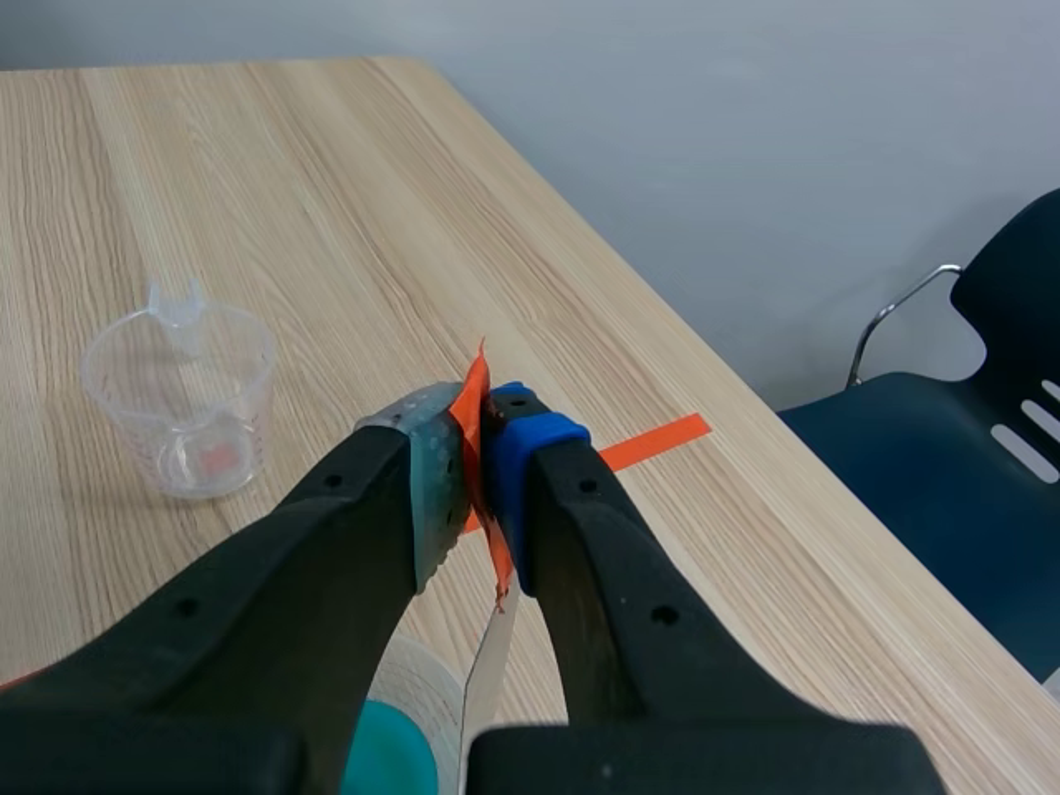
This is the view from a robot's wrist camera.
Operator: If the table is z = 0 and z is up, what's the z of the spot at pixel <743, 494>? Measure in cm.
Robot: 0.0 centimetres
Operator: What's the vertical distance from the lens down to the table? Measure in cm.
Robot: 36.0 centimetres
